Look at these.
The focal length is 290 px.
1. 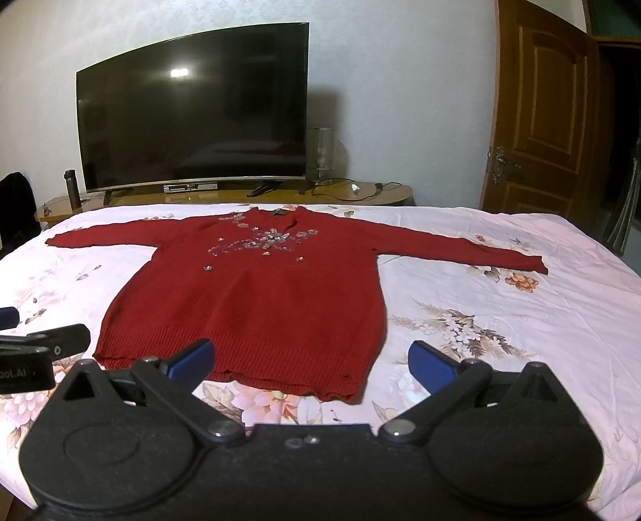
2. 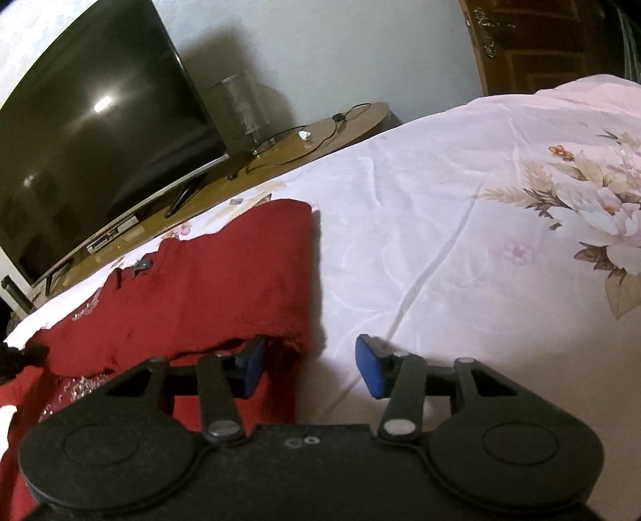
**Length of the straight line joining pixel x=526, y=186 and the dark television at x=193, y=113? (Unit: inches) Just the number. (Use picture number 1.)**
65.5

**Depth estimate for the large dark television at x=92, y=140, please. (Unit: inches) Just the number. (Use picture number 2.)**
25.9

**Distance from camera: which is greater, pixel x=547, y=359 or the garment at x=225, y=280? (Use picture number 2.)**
garment at x=225, y=280

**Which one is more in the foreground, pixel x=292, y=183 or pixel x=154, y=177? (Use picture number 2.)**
pixel x=292, y=183

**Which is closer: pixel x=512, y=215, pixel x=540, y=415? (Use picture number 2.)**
pixel x=540, y=415

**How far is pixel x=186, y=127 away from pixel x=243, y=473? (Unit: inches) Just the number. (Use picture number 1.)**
52.9

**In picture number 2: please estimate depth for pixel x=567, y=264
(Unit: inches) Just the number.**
5.3

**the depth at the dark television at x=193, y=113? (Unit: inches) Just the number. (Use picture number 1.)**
41.6

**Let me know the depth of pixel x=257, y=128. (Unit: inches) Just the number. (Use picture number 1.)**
43.4

